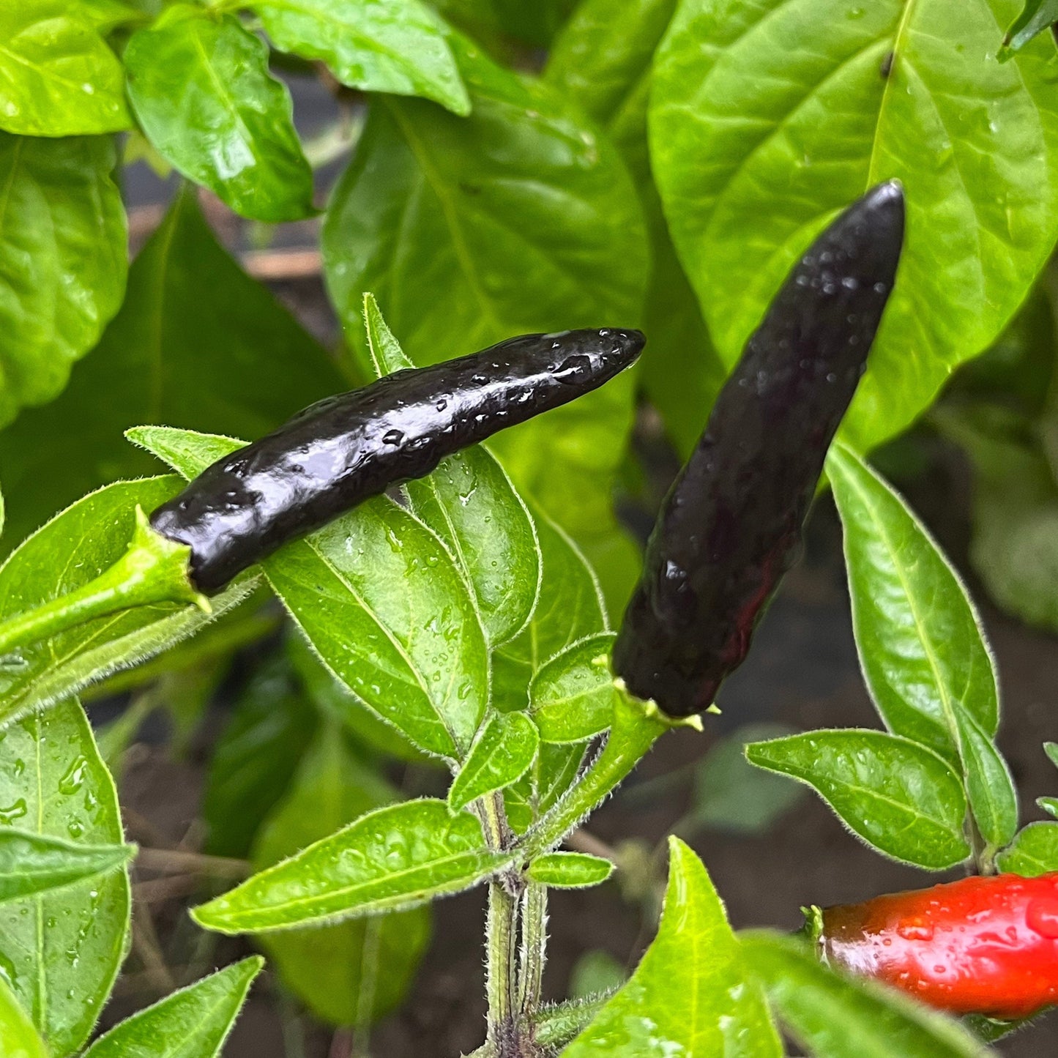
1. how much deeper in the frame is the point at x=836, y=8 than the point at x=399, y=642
2.1 inches
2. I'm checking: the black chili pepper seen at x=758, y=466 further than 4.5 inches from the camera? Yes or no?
yes
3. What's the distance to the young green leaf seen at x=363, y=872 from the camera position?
7.4 inches
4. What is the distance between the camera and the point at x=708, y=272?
10.7 inches
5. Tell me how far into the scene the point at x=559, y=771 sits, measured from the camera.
9.4 inches
